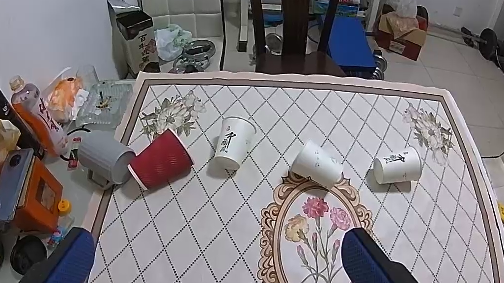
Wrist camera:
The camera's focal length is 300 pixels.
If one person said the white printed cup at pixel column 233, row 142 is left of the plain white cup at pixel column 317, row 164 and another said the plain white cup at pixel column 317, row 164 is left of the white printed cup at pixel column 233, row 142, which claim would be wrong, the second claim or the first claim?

the second claim

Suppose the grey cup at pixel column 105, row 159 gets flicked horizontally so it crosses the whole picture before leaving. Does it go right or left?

right

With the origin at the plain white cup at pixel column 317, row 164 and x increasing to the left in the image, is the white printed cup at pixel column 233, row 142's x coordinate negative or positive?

positive

